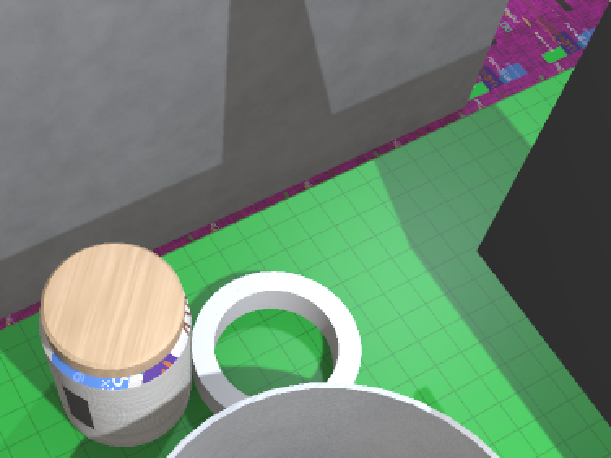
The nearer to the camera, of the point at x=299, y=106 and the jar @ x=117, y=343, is the jar @ x=117, y=343.
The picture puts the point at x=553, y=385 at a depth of 58.4 centimeters.
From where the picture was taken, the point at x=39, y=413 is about 53.5 centimeters away.
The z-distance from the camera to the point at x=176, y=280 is 46.7 centimeters.
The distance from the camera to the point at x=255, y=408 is 44.1 centimeters.
